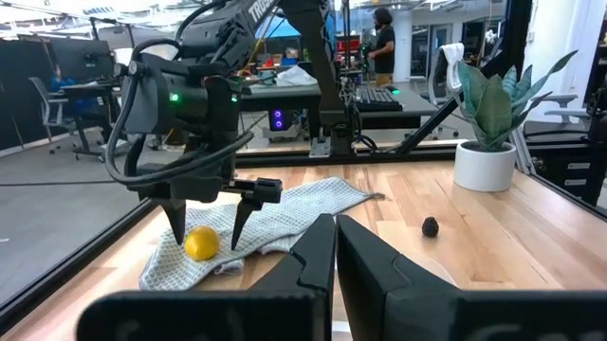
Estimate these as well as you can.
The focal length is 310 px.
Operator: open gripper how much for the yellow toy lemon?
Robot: roughly 4.2 cm
